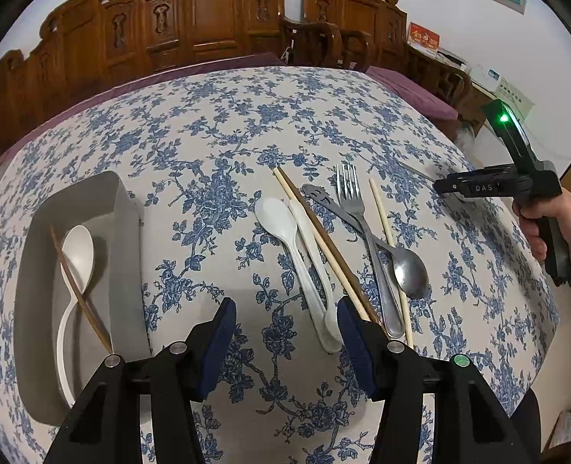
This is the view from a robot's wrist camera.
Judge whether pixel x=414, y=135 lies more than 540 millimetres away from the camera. no
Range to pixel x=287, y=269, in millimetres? The depth is 191 millimetres.
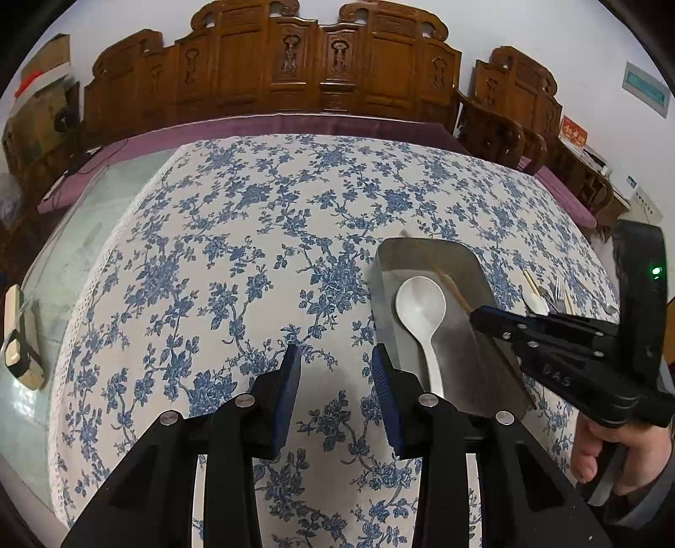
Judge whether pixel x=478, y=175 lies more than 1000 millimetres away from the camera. no
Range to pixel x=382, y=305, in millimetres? The depth is 265 millimetres.
